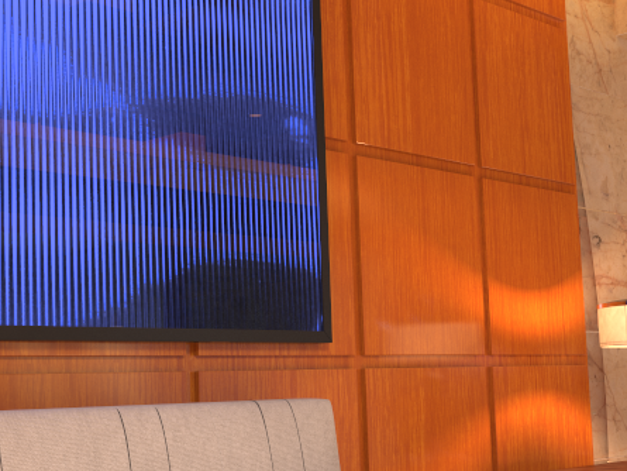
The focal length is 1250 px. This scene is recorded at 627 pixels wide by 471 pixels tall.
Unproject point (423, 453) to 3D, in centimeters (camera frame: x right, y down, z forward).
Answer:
(42, 84, 479)

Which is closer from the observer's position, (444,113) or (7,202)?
(7,202)

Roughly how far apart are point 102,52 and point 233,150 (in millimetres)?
573

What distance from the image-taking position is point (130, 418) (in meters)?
3.51

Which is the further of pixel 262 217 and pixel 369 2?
pixel 369 2

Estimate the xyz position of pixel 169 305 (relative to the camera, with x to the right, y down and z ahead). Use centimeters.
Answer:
(-44, 22, 391)

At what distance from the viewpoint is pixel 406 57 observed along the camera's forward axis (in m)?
5.00

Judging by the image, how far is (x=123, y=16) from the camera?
3.92 meters

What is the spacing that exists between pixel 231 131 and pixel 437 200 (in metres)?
1.16

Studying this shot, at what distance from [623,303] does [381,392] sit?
3.46 feet

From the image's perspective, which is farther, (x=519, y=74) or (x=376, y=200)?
(x=519, y=74)

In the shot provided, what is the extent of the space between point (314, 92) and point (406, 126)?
581mm

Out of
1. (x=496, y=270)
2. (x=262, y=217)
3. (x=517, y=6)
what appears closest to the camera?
(x=262, y=217)

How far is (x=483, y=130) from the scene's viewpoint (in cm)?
533

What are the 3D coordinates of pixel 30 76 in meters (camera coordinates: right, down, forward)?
(-0.81, -0.45, 3.64)

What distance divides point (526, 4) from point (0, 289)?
310 centimetres

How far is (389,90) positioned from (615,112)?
1845mm

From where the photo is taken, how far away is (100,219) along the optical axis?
3762 millimetres

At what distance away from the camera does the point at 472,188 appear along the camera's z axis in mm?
5223

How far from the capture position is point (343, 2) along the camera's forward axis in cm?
479

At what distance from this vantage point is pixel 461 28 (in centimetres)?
530

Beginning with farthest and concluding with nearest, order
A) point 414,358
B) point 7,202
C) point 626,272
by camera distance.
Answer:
point 626,272, point 414,358, point 7,202

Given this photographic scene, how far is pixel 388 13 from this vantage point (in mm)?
4944
